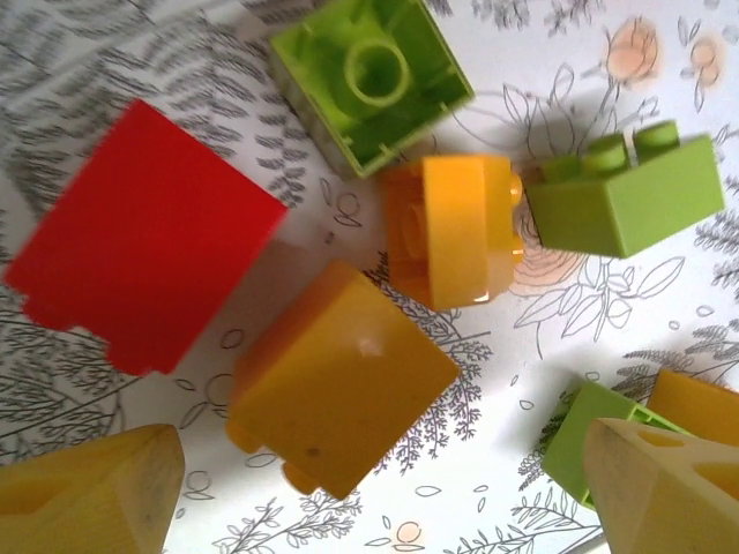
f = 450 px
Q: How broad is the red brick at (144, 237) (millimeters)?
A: I'd estimate 32 millimeters.
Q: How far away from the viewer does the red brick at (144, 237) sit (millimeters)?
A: Roughly 77 millimeters.
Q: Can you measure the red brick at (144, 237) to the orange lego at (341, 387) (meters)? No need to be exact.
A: Roughly 0.05 meters.
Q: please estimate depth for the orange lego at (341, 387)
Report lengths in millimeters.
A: Around 90 millimeters.
